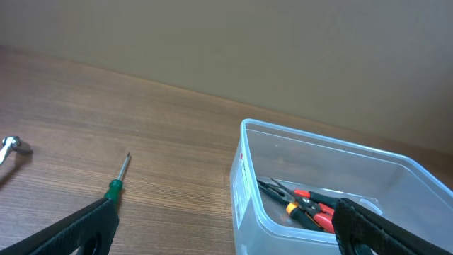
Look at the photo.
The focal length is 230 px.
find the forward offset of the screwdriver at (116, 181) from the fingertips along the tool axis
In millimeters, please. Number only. 152
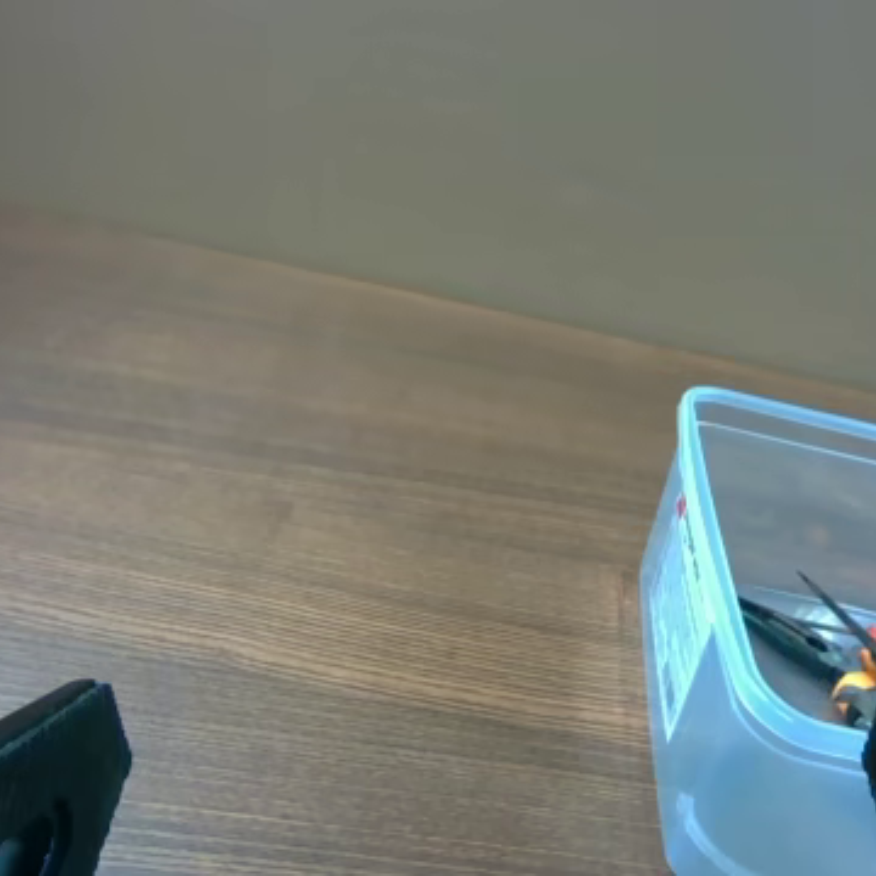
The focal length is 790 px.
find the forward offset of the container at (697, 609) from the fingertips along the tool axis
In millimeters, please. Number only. 137
